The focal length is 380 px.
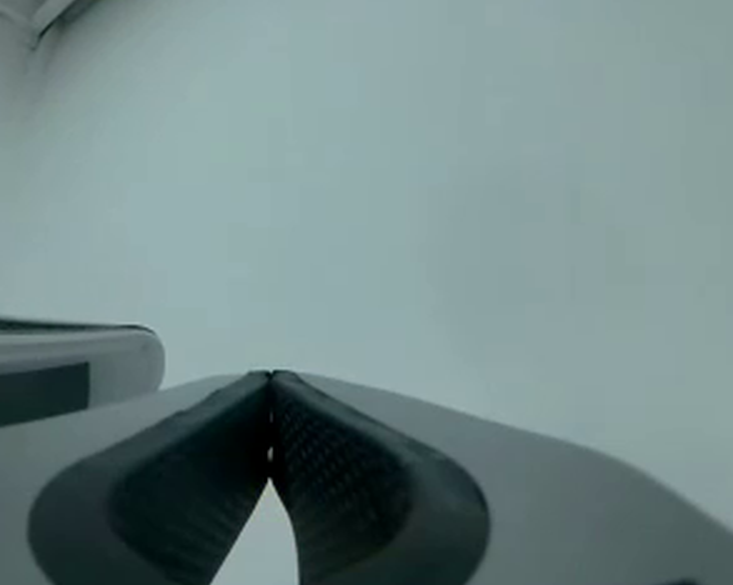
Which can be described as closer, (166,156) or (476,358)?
(476,358)

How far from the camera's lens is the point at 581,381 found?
0.388 metres

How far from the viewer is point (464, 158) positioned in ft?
1.500

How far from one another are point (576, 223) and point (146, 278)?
2.299 ft

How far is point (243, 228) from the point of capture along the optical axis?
58.2 centimetres

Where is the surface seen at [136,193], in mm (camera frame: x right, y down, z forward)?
(-497, -196, 704)

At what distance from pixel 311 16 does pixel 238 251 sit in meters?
0.469

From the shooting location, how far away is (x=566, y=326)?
40.0 cm

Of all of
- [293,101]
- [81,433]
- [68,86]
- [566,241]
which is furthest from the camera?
[68,86]

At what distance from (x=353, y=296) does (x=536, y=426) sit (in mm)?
255

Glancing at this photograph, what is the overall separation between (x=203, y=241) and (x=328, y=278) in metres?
0.257

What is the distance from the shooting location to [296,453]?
106 mm

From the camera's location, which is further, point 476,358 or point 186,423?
point 476,358

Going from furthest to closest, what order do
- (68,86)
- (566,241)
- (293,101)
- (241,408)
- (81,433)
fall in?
(68,86), (293,101), (566,241), (241,408), (81,433)

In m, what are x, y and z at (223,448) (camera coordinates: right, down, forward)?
(-0.033, 0.039, 0.089)

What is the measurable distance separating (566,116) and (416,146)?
0.192 metres

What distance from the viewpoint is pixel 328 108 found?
21.48 inches

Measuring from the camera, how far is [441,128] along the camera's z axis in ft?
1.547

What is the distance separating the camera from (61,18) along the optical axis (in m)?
1.112

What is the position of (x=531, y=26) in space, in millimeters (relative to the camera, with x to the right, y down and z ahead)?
(245, -342, 428)

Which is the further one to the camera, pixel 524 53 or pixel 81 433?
pixel 524 53

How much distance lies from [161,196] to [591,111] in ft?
2.423

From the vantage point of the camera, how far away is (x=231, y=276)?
580mm
